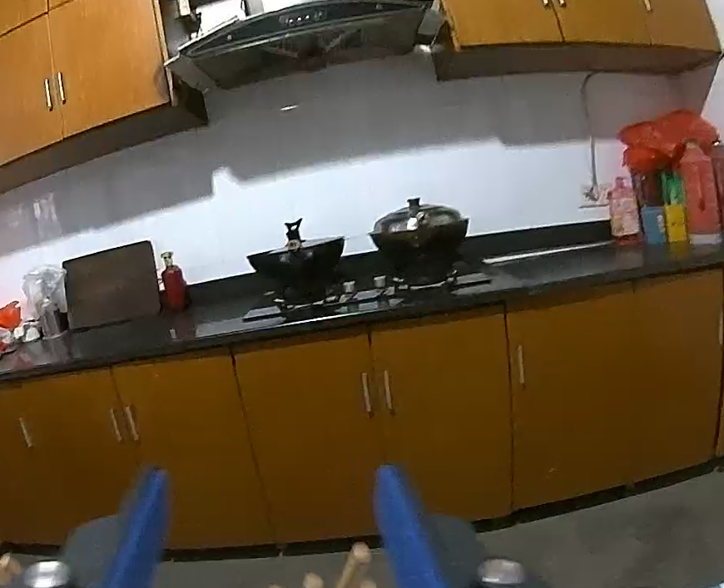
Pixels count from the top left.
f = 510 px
measured distance the surface at <464, 190> to the surface at <662, 333> ... 0.87 m
measured distance the surface at <370, 336> to the surface at <250, 200> ... 0.81 m
measured distance the surface at <281, 269> to the surface at <379, 447> ... 0.60 m
distance camera to the surface at <662, 333> ... 1.36 m
